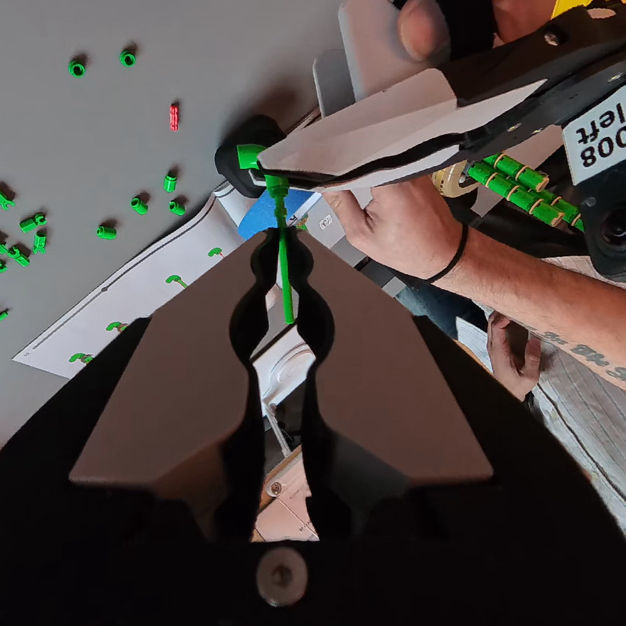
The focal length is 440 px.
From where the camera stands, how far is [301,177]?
0.145 meters

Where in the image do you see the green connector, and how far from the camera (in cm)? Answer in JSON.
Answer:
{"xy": [247, 155], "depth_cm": 14.0}

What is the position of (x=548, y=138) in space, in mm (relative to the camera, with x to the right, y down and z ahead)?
(356, -273, 662)

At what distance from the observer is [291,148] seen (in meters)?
0.136

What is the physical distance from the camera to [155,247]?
0.326 metres

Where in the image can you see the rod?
(286, 287)

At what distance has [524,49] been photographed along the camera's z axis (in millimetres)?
134

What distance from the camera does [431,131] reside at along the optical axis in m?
0.147

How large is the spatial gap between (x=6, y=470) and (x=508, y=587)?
2.73 inches

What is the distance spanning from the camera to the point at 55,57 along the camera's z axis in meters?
0.202

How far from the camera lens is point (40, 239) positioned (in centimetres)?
25.9

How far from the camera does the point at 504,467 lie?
2.77 inches

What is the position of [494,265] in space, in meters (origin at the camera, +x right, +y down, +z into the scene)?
(0.139, -0.041, 0.345)
